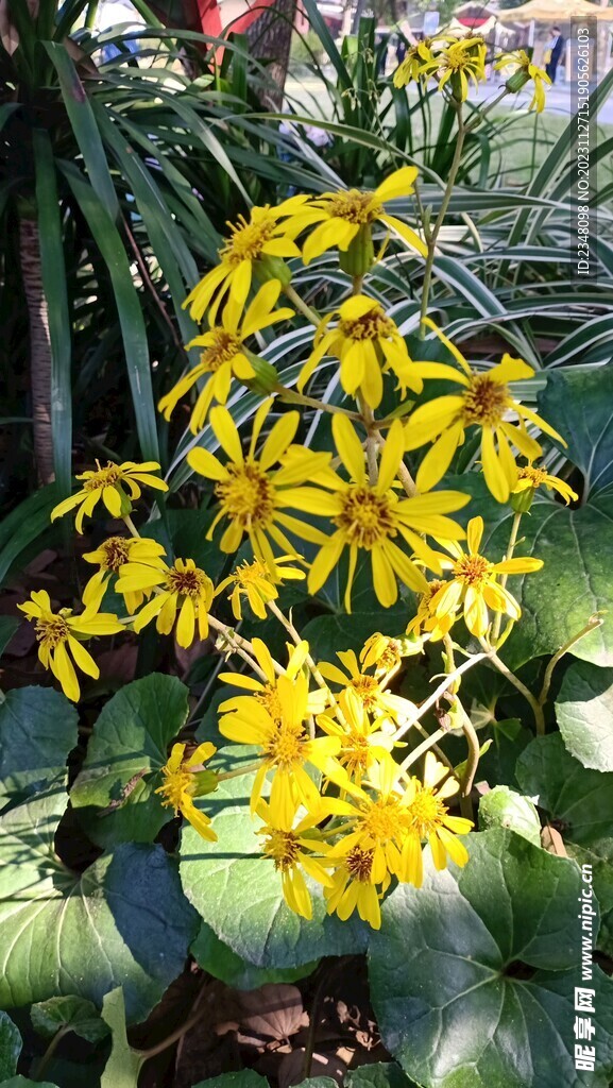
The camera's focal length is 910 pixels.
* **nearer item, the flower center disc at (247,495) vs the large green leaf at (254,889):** flower center disc
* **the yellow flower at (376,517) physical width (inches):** 2.0
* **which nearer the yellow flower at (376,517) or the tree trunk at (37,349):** yellow flower
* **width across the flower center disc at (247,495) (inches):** 0.7
